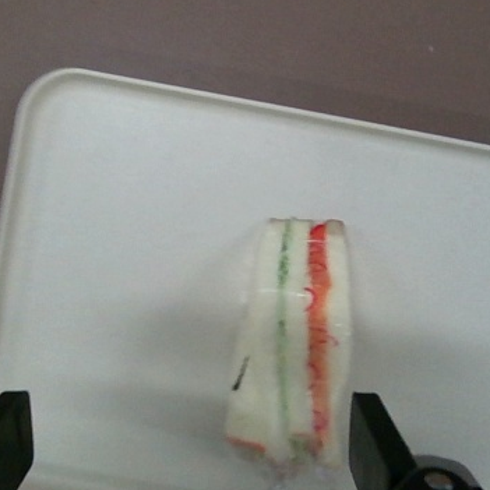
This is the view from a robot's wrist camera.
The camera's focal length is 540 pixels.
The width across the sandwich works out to 6.4 centimetres.
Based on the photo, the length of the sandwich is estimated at 14.1 centimetres.
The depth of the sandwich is 29.6 centimetres.
